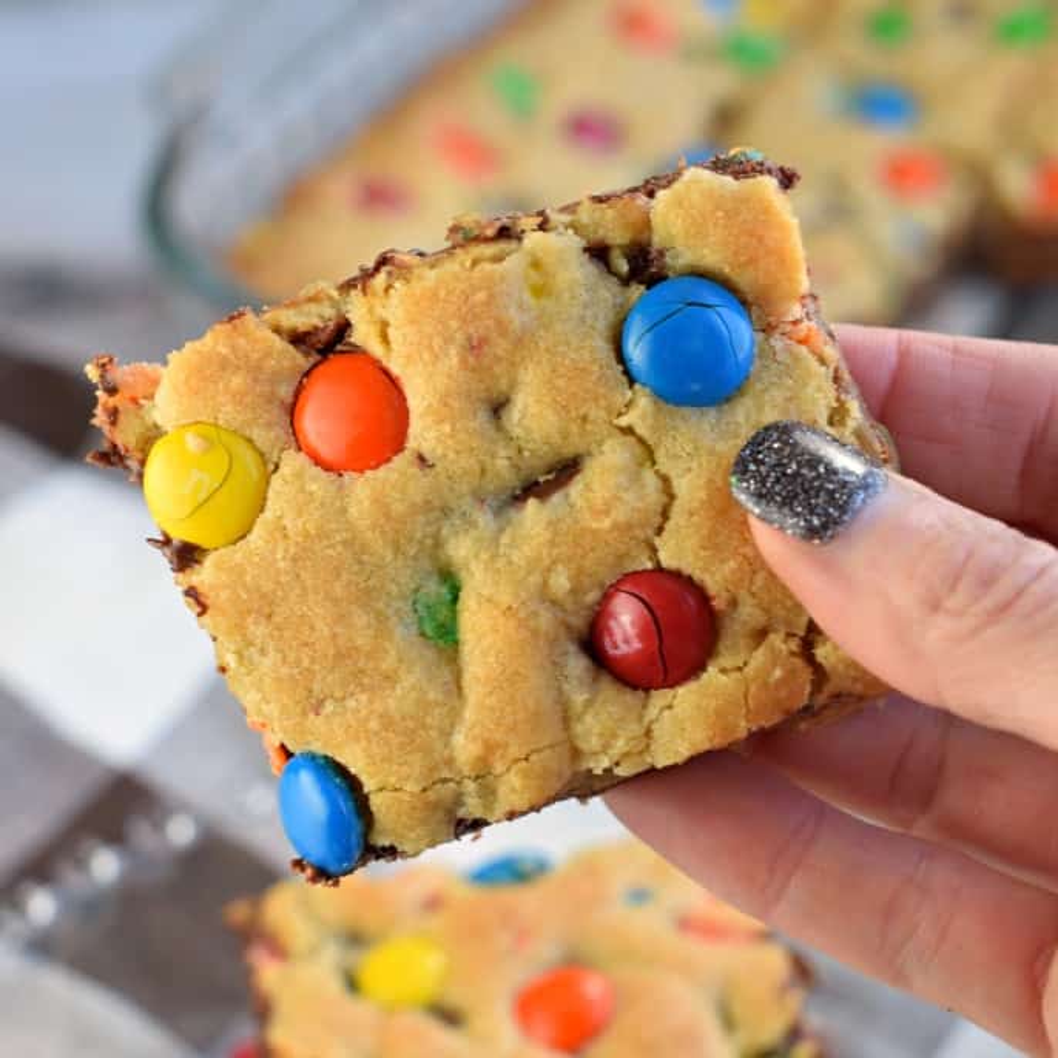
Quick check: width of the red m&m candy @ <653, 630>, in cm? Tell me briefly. The red m&m candy @ <653, 630> is roughly 1.2 cm across.
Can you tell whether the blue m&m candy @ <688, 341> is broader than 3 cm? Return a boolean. false
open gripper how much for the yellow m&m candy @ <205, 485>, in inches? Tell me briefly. The real-world width of the yellow m&m candy @ <205, 485> is close to 0.5 in.
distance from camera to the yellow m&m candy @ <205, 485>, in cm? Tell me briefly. Looking through the camera, the yellow m&m candy @ <205, 485> is about 24.3 cm away.
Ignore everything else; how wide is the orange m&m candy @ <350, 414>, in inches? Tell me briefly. The true width of the orange m&m candy @ <350, 414> is 0.5 in.
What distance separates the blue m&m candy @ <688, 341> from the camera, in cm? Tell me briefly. Seen from the camera, the blue m&m candy @ <688, 341> lies at a depth of 24.1 cm.
